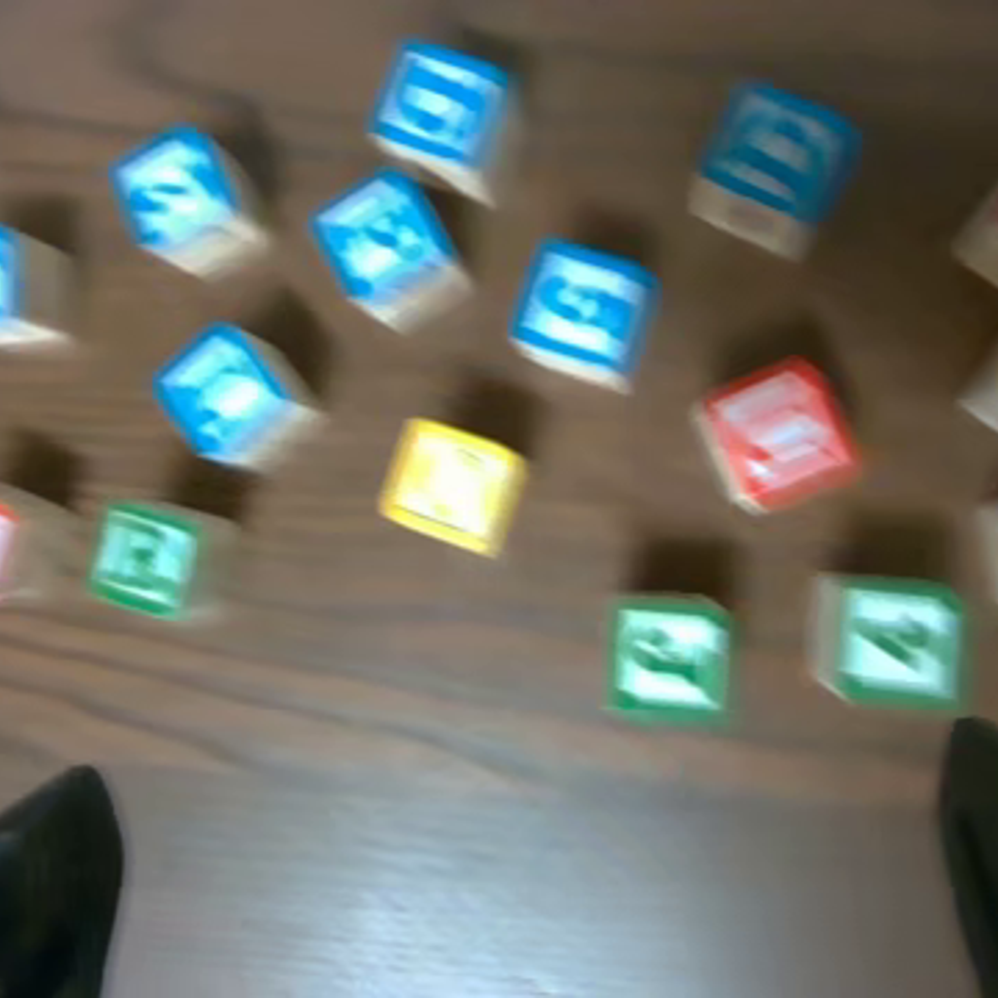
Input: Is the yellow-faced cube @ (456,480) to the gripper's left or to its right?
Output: That's left.
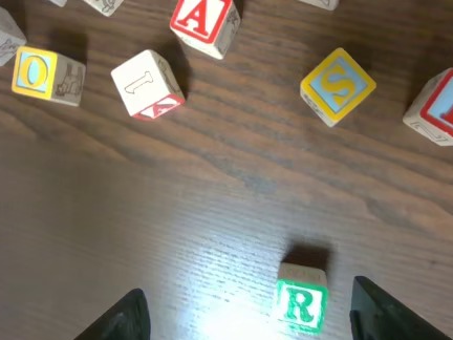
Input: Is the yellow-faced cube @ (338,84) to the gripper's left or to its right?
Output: That's right.
